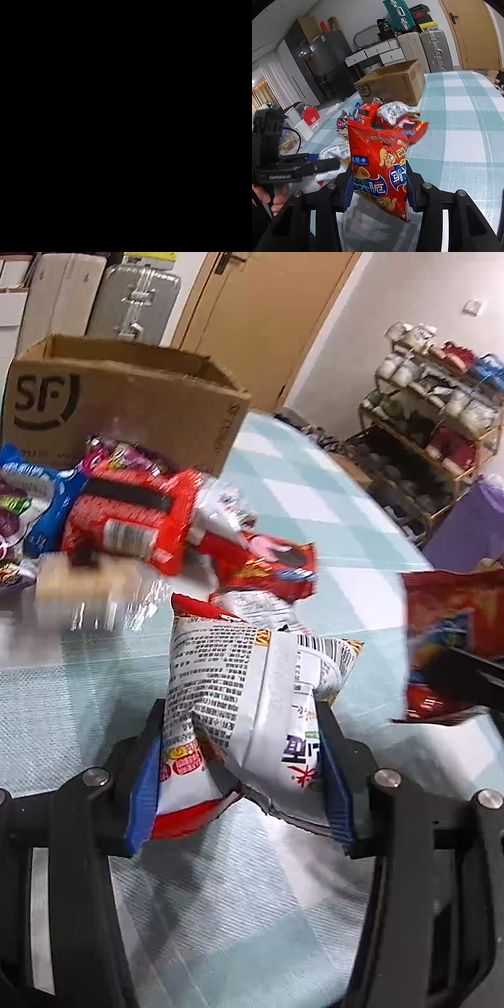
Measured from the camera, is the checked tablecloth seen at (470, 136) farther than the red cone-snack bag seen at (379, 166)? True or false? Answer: true
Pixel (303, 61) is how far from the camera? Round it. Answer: That's 2.08 metres.
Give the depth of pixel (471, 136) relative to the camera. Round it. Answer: Estimated at 0.16 metres.
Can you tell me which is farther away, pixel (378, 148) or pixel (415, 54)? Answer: I think pixel (415, 54).
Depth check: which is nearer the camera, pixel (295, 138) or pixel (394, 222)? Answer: The nearer one is pixel (394, 222).
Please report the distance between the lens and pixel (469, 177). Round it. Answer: 0.11 metres.
